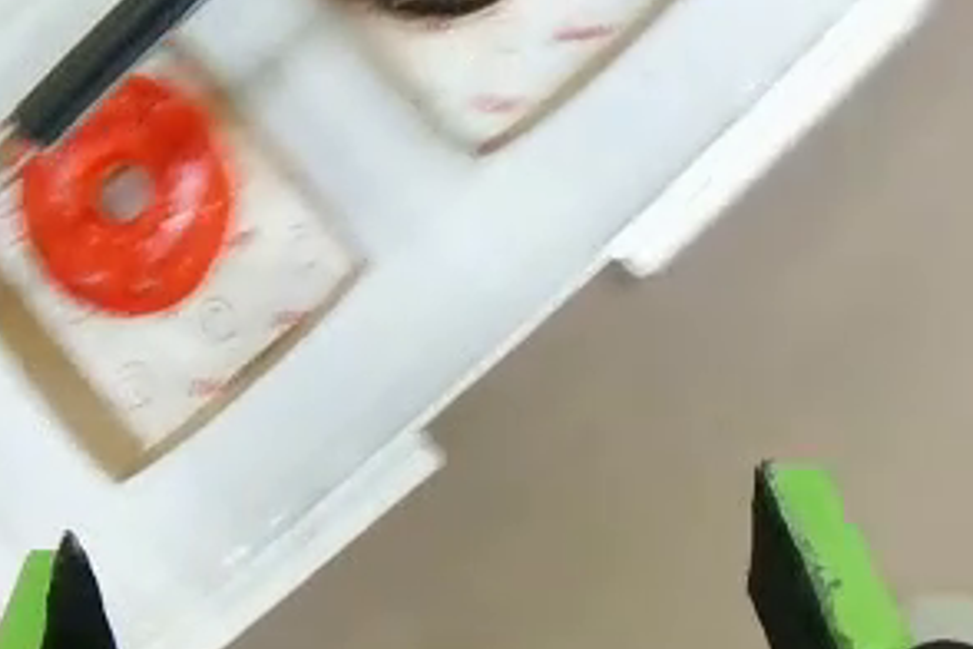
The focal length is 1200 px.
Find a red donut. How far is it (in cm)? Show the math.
Pixel: (127, 203)
Endpoints: (49, 275), (216, 139)
Apparent span = √((216 - 49)² + (275 - 139)²) = 215 px
Real span ≈ 8.3 cm
Distance from the camera = focal length × real span / apparent span = 1200 × 8.3 / 215 = 46.3 cm
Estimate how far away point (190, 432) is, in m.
0.468
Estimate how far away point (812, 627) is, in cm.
10.5
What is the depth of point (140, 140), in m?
0.450
